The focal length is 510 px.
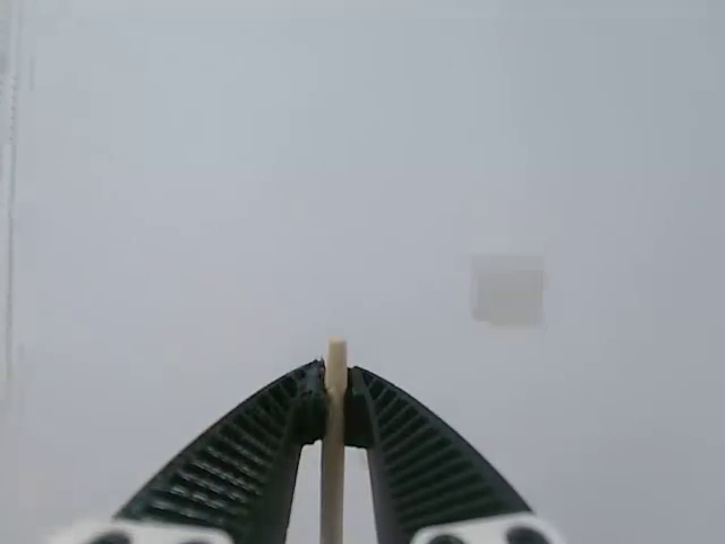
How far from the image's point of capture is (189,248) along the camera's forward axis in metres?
0.477

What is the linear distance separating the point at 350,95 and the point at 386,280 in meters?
0.164

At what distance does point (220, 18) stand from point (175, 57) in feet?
0.178

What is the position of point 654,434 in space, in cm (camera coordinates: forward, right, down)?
(40.7, 22.2, 12.9)

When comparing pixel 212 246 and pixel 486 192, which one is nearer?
pixel 486 192

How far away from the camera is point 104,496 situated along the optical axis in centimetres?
50.3

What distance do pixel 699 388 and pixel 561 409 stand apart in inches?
4.12

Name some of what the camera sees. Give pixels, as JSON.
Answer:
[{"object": "wooden chopstick", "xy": [337, 355]}]

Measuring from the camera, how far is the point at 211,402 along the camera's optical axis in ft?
1.575

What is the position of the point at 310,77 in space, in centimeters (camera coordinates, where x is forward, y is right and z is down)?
(45.0, -5.5, -17.1)

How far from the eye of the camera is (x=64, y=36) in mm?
482

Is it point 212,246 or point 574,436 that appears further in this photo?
point 212,246

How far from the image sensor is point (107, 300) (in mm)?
493

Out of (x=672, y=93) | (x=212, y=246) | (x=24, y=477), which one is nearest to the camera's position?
(x=672, y=93)

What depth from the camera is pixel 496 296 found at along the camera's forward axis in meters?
0.432

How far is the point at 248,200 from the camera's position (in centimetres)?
46.6

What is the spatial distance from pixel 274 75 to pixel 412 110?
12.8cm

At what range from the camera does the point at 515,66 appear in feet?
1.389
